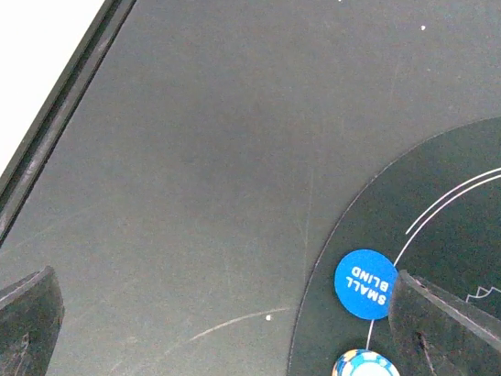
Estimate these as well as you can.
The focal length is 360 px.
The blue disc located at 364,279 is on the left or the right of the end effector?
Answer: The answer is right.
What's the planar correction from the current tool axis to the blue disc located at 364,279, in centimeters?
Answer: The gripper should go 9.9 centimeters to the right and 11.2 centimeters down.
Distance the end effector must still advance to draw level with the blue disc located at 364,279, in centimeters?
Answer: 12.9 centimeters or so.
